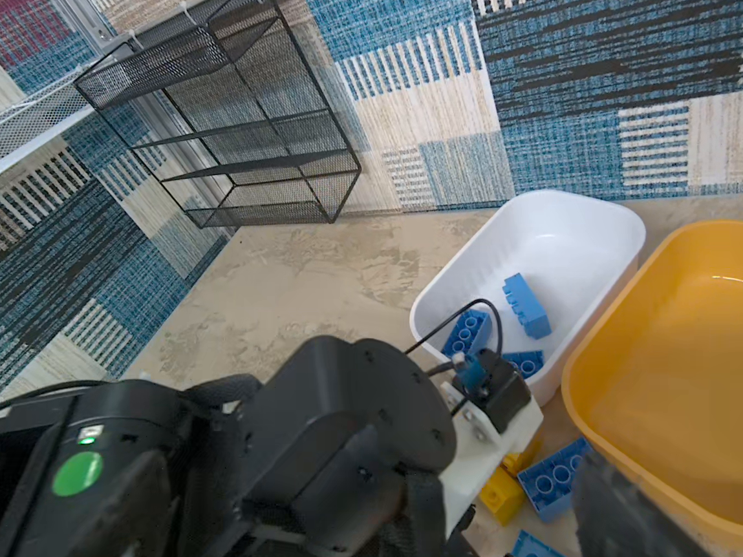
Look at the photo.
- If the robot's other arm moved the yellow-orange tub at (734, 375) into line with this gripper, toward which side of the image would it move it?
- left
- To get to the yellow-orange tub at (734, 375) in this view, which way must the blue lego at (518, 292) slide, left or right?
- right
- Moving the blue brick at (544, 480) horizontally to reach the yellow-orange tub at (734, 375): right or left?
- right
